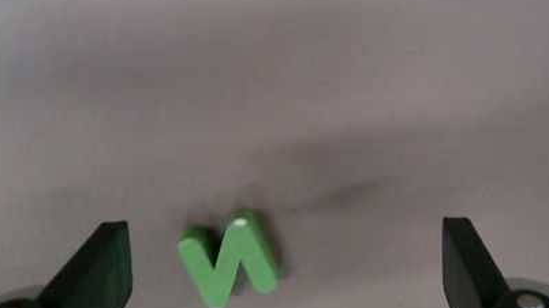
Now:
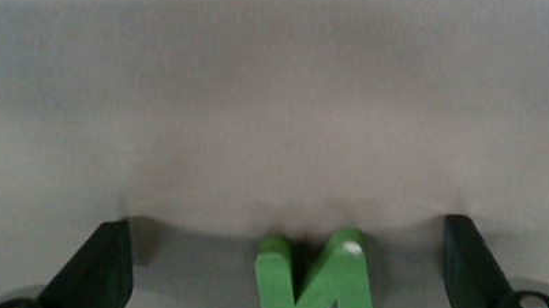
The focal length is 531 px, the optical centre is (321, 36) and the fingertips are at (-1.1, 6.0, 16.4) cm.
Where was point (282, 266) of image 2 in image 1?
[198, 245]
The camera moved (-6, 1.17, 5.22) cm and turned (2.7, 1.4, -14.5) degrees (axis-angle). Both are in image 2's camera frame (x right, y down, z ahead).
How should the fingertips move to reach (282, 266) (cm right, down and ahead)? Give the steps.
Match in image 1: (198, 245)
Lens distortion: small
Without the rotation = (198, 245) rotated by (-2.7, -1.4, 14.5) degrees = (129, 235)
Disparity in x = 129 - 282 = -153 px
Pixels from centre = 129 - 321 = -192 px
Depth = (focal length × move right - pixels from centre × move ahead) / disparity = (531 × (-6) - (-192) × 5.22) / (-153) = (-3186 - (-1002.24)) / (-153) = -2183.76 / (-153) = 14.3 cm
Right of the camera = (x - centre x) × depth / focal length = (282 - 321) × 14.3 / 531 = -1.1 cm
Down from the camera = (y - centre y) × depth / focal length = (266 - 36) × 14.3 / 531 = 6.2 cm
Offset = (right, down, depth) - fingertips = (-1.1, 6.2, 14.3) - (-1.1, 6.0, 16.4) = (0.0, 0.2, -2.1) cm
Would closing now pinch that exact spot? yes
